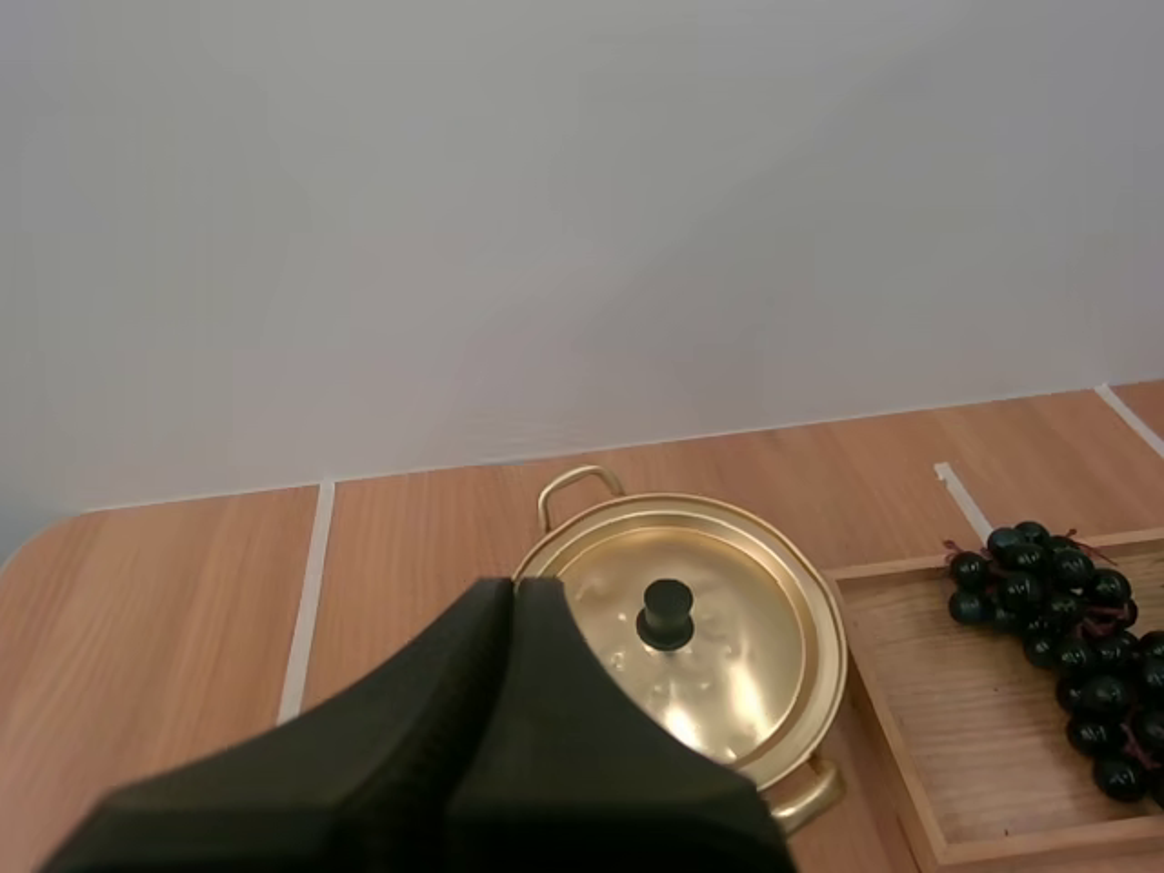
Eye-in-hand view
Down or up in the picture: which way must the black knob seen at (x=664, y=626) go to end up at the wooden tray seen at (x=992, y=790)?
down

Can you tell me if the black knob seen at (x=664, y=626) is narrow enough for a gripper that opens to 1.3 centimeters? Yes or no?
no

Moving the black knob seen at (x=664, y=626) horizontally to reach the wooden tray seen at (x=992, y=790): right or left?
right

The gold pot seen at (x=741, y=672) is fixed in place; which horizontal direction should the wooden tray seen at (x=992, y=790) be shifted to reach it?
left

